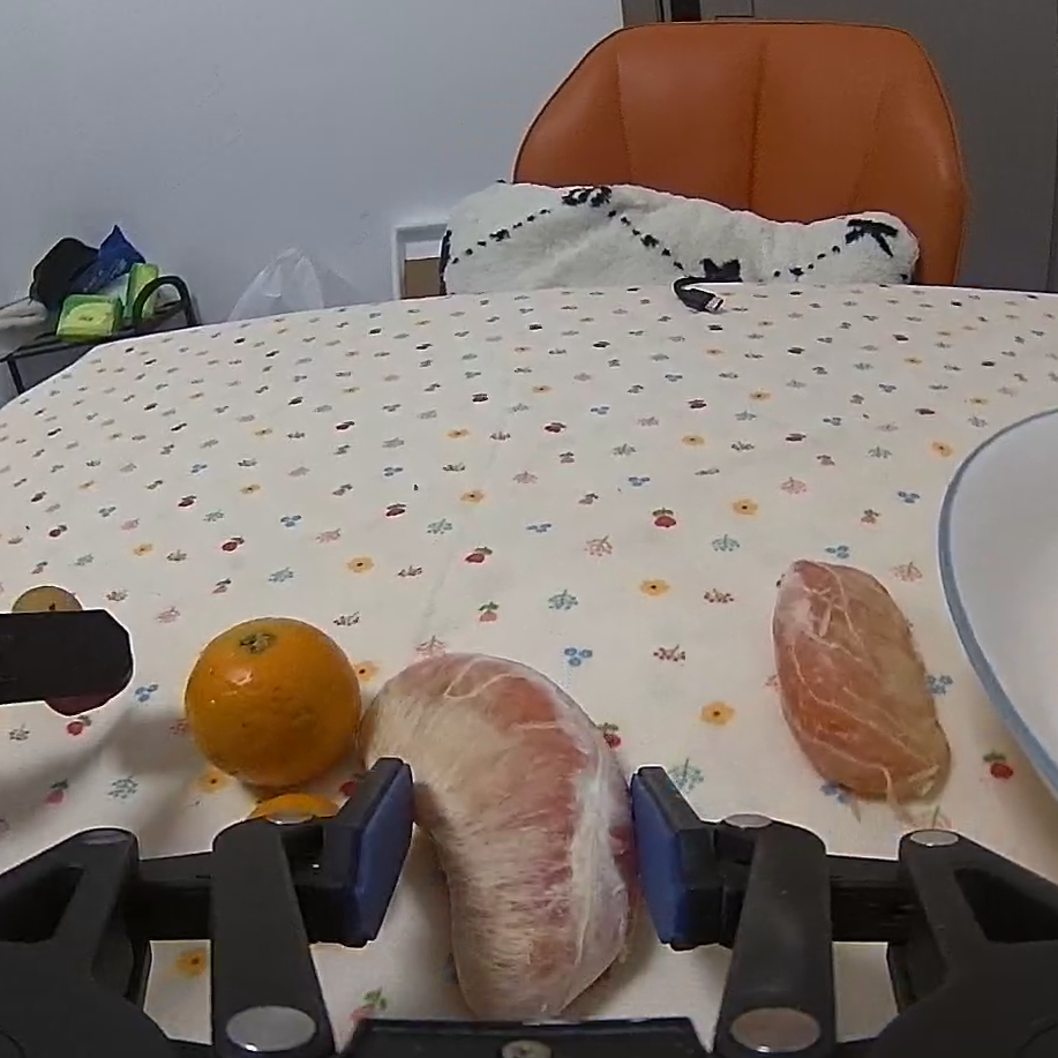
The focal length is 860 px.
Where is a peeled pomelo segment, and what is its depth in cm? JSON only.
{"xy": [523, 800], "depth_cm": 12.8}
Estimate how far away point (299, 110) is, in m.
1.492
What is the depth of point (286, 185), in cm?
159.0
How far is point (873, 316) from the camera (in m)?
0.386
